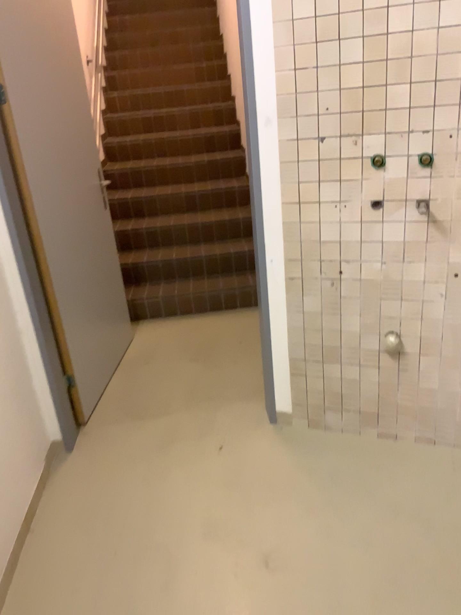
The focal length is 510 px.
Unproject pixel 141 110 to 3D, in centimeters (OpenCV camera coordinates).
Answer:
(-79, -172, 466)

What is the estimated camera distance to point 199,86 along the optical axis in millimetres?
4875

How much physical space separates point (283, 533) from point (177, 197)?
2.90m

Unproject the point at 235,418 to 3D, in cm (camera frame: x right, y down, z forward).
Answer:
(3, 56, 245)

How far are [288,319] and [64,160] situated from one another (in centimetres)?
130

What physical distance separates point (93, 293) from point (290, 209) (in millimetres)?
1282

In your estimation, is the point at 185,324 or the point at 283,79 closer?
the point at 283,79

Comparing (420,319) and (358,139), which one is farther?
(420,319)

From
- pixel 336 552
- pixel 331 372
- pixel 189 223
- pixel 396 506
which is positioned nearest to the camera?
pixel 336 552

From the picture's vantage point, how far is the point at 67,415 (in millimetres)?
2242

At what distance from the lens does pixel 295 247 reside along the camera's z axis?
1972 mm

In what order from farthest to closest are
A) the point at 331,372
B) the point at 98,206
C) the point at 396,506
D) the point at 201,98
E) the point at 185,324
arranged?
the point at 201,98 → the point at 185,324 → the point at 98,206 → the point at 331,372 → the point at 396,506

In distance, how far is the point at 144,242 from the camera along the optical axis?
3.94m

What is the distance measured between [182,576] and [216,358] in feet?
4.84

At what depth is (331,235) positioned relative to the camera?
190 cm

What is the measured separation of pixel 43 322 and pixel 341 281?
3.96ft

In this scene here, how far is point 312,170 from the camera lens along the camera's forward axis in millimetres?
1839

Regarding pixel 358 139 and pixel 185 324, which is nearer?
pixel 358 139

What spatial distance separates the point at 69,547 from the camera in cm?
181

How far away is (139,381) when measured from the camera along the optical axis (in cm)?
285

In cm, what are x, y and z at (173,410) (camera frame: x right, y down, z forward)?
(-28, 55, 256)

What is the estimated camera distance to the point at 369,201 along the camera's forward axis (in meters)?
1.81

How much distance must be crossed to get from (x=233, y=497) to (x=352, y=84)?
60.7 inches
